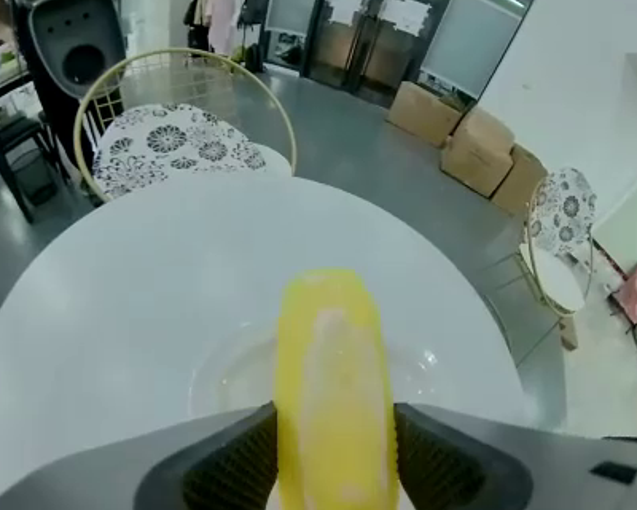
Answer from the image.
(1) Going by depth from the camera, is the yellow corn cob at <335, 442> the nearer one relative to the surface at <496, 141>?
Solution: Yes.
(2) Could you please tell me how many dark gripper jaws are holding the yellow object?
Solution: Two dark gripper jaws are holding it.
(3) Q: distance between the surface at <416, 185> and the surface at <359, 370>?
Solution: About 221.5 centimetres.
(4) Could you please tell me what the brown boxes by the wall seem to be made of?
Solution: They seem to be made of cardboard.
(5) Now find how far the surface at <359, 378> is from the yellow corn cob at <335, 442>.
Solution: About 2.7 centimetres.
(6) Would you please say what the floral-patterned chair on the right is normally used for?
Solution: Sitting on
